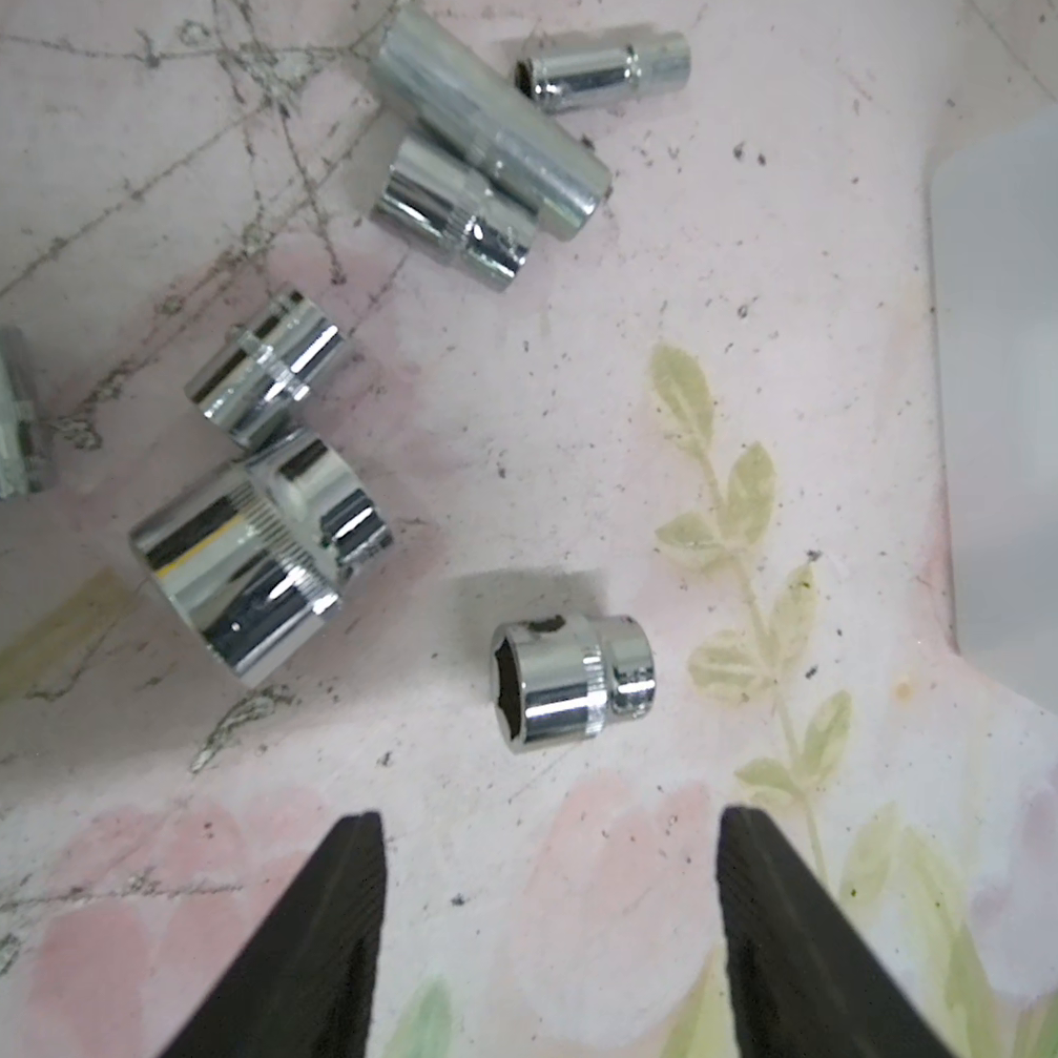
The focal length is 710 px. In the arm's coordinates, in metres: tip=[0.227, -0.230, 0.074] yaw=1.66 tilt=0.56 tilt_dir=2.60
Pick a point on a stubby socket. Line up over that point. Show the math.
Stubby socket: at (573, 682)
Where the gripper would land: (452, 697)
Gap right in the picture ≈ 0.019 m
Gap up in the picture ≈ 0.008 m
Picture right, in the arm's axes = (cos(yaw), sin(yaw)) = (cos(1.66), sin(1.66)) = (-0.089, 0.996)
Picture up, in the arm's axes = (-sin(yaw), cos(yaw)) = (-0.996, -0.089)
Move = gap right × picture right + gap up × picture up = 0.019 × (-0.089, 0.996) + 0.008 × (-0.996, -0.089) = (-0.010, 0.018) m
New position = tip + move = (0.227, -0.230) + (-0.010, 0.018) = (0.217, -0.212) m
Length of the move = √((-0.010)² + 0.018²) = 0.021 m
Already lined up (within 0.02 m)? 0.021 ≥ 0.02, so no
